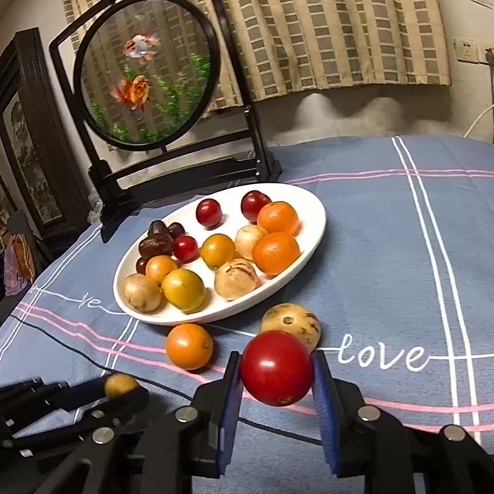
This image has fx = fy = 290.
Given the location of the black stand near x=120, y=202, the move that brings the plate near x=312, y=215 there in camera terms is 37.3 cm left, 10.0 cm up and 21.3 cm forward.
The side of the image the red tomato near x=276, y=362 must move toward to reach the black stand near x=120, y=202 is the left.
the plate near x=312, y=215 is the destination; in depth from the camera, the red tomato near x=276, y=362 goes farther
